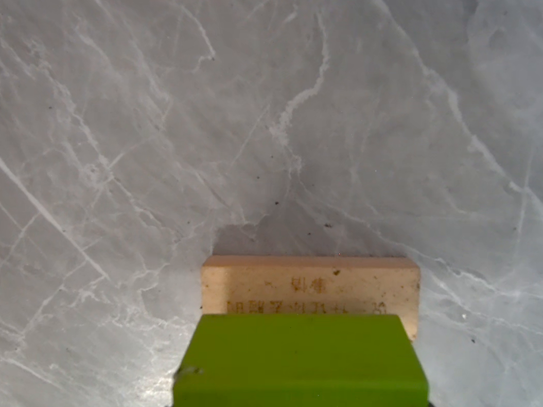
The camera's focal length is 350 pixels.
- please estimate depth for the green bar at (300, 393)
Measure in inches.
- 3 inches
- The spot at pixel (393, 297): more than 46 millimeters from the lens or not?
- Yes
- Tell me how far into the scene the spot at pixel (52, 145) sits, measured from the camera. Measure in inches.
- 5 inches
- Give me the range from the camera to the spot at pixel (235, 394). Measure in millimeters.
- 80 millimeters
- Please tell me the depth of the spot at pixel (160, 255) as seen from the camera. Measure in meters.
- 0.13 meters
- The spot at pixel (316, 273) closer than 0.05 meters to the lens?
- No
